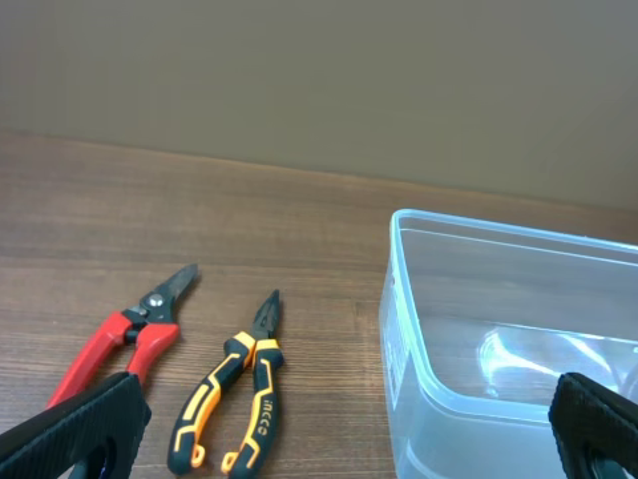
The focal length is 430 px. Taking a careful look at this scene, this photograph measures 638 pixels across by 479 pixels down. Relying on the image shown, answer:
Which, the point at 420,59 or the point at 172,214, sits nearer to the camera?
the point at 172,214

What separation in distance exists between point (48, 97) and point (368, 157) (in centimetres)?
41.8

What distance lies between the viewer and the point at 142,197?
1.621 feet

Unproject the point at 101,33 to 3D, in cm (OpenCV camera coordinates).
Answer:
(-25.3, -24.0, 52.2)

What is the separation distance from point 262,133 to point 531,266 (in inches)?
15.35

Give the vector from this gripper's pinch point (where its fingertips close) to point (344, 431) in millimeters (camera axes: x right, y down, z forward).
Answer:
(11, 91, 185)

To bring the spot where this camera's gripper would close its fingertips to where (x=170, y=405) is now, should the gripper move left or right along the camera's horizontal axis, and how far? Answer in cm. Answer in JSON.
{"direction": "left", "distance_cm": 10.0}

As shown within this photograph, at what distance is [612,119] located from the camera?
0.594m

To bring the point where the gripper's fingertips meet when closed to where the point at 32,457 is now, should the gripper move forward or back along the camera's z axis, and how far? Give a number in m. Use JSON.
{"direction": "back", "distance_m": 0.028}

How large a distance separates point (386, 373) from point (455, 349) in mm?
74

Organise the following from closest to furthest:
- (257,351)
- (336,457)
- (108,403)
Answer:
(108,403), (336,457), (257,351)

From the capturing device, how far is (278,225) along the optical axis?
48.4 centimetres

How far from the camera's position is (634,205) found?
2.234 ft

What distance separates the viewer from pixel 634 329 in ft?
1.255

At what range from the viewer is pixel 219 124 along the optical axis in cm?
58.7

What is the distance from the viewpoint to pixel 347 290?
40.5cm

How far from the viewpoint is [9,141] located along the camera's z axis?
56.1 cm

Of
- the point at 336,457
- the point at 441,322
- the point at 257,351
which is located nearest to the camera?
the point at 336,457

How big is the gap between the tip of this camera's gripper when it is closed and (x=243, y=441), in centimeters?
17.8

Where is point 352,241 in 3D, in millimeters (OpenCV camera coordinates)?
(39, 2, 480)

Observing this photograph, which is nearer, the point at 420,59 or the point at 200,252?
the point at 200,252

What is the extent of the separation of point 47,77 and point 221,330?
424 mm

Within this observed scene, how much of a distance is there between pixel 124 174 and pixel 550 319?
0.495 m

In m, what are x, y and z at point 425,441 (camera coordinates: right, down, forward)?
(0.056, 0.105, 0.220)

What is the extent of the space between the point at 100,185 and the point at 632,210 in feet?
2.617

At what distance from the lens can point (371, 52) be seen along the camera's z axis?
0.538 m

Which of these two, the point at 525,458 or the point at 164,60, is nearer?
the point at 525,458
